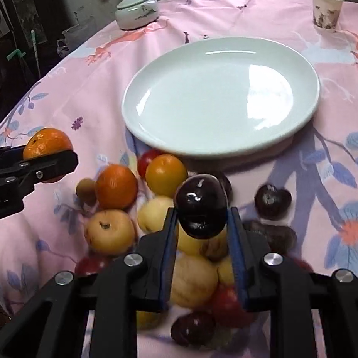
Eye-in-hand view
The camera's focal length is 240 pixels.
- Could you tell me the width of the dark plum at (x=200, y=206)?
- 2.6 centimeters
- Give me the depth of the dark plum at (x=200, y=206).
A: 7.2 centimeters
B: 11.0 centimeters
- B
